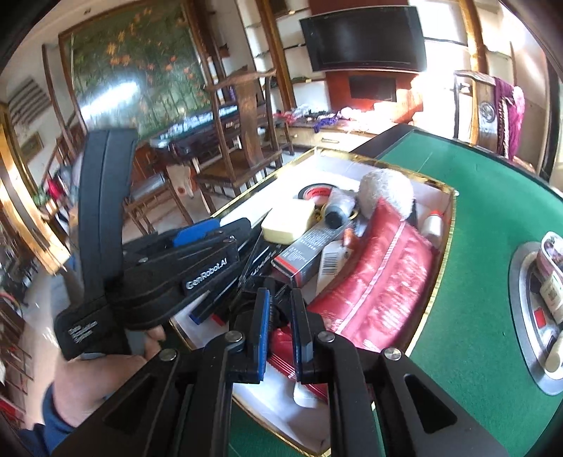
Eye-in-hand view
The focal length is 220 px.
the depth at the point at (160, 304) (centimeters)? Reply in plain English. The range from the camera to the point at (160, 304) is 8.3 centimetres.
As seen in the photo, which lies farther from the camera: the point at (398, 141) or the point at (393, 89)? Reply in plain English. Of the pair the point at (398, 141) and the point at (393, 89), the one farther out is the point at (393, 89).
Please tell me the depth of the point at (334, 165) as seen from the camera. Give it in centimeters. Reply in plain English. The image puts the point at (334, 165) at a depth of 32.7 centimetres.
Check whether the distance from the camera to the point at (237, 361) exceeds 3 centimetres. Yes
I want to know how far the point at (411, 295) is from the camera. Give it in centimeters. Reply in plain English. The image puts the point at (411, 295) at a depth of 13.8 centimetres.
